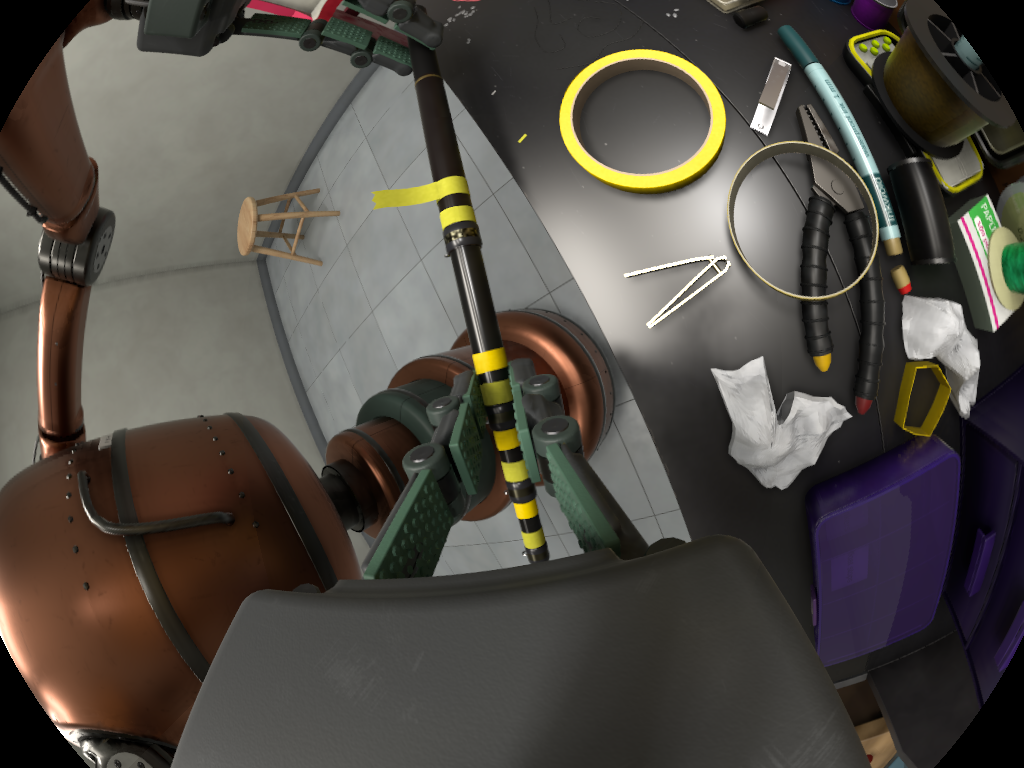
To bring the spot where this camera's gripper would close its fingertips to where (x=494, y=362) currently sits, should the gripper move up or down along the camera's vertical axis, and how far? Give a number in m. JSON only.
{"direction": "up", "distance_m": 0.019}

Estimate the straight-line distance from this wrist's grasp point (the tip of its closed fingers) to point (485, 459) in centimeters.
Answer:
45.6

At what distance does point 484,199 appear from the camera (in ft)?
3.33

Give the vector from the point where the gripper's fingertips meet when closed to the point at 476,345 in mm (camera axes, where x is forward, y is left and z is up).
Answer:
(2, 11, 28)

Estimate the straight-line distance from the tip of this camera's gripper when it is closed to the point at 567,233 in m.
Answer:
0.10

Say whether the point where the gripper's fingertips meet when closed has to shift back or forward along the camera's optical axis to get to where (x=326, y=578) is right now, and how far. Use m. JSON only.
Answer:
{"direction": "forward", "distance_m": 0.111}

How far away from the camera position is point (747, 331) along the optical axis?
5.74 inches

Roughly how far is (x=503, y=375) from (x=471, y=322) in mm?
31

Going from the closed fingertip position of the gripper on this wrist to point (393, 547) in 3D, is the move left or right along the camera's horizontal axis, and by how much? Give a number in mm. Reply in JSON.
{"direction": "left", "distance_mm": 23}

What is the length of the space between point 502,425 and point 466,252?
3.56 inches

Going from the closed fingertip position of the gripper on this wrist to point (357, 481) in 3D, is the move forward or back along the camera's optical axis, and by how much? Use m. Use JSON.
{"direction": "forward", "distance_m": 0.312}

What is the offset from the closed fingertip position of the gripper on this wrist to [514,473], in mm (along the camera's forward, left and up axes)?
(10, -8, -39)

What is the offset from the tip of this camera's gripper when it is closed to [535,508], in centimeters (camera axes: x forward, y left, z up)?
(1.7, -2.0, -6.2)

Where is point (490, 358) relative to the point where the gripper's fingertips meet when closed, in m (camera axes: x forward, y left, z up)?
(0.002, 0.004, 0.021)

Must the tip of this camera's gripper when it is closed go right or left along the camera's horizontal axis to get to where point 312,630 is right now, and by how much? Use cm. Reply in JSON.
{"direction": "left", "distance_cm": 2.3}

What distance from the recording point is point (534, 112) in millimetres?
170

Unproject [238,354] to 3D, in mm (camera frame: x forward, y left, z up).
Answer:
(1699, 1738, 187)

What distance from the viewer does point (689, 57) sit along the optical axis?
11.2 cm

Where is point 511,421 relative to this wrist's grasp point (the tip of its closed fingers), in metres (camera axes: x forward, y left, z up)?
(0.006, -0.007, -0.011)
